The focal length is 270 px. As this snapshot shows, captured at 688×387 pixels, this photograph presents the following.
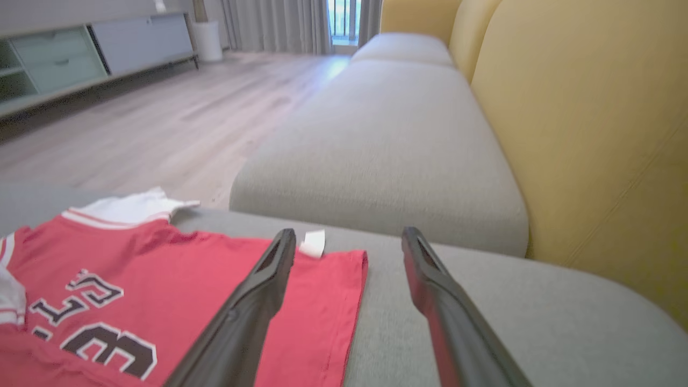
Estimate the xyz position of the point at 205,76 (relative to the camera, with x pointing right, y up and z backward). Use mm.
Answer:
(-1249, 1241, -2342)

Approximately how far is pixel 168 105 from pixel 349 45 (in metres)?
2.233

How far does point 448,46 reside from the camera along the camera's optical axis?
6.775 feet

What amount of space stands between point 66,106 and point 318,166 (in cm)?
240.1

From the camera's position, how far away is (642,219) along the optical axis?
313 mm

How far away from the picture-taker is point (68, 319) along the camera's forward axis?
8.42 inches

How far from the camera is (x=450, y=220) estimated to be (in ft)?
1.395

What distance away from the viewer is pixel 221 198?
993 mm

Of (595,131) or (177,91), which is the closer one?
(595,131)

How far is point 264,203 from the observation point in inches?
18.85

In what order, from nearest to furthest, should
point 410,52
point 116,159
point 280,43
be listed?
point 116,159
point 410,52
point 280,43

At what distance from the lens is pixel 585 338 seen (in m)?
0.235

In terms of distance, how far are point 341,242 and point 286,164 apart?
23.7cm

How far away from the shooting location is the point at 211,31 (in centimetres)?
261.7

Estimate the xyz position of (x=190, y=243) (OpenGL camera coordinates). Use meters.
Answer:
(-0.178, -0.033, -0.304)

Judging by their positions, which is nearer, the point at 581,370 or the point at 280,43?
the point at 581,370

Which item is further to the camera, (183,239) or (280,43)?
(280,43)

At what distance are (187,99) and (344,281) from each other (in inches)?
83.65

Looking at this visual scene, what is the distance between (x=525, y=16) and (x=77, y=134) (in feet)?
6.945

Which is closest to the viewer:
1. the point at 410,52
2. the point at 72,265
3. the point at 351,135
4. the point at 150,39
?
the point at 72,265

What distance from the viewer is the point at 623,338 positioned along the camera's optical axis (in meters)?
0.239

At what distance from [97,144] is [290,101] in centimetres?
111.5

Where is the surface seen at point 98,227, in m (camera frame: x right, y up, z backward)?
(-0.307, -0.016, -0.321)
